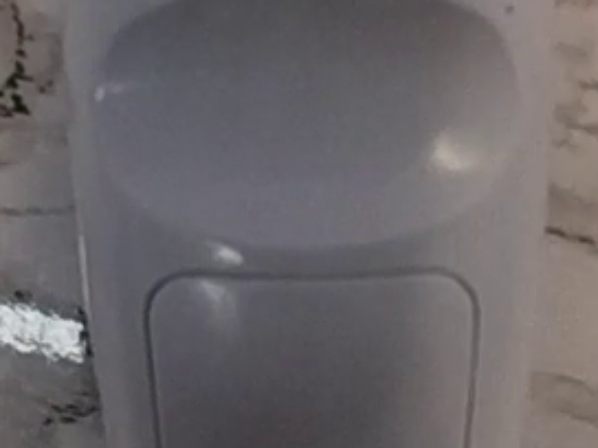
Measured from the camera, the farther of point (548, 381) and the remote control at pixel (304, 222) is point (548, 381).
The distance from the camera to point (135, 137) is 2 in.
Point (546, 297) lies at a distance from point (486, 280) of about 1 in.
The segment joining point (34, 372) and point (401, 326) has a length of 2 in.
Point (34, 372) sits 3 in from the camera.
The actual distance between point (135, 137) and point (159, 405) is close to 1 in.
